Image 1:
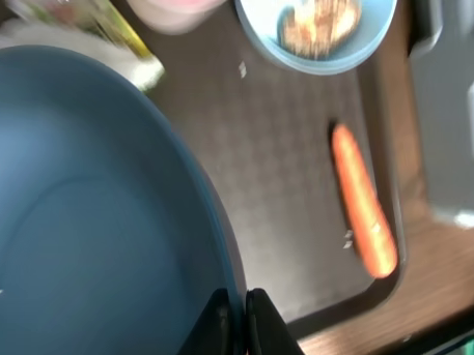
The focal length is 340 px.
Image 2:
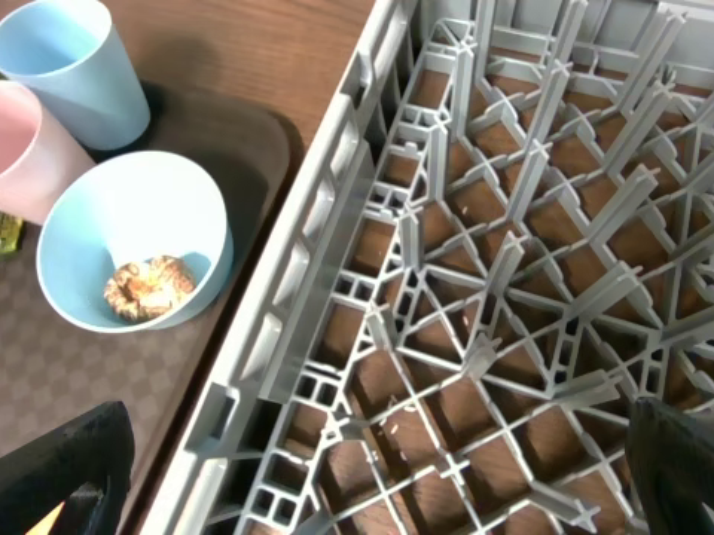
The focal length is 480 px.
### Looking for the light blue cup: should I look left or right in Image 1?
Right

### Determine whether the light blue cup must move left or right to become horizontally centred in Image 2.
Right

